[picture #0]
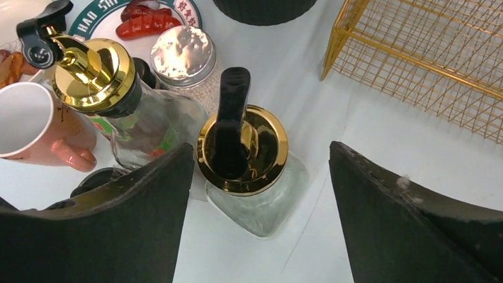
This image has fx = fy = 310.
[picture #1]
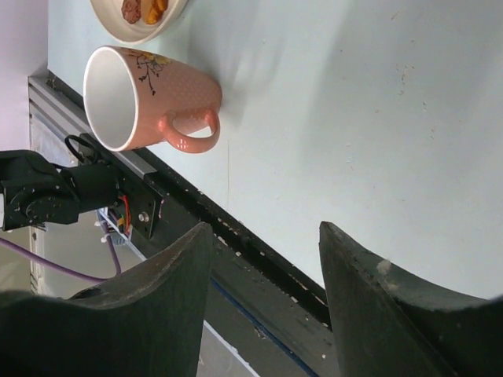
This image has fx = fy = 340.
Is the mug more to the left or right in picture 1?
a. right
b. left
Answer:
b
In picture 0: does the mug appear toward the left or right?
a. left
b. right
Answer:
a
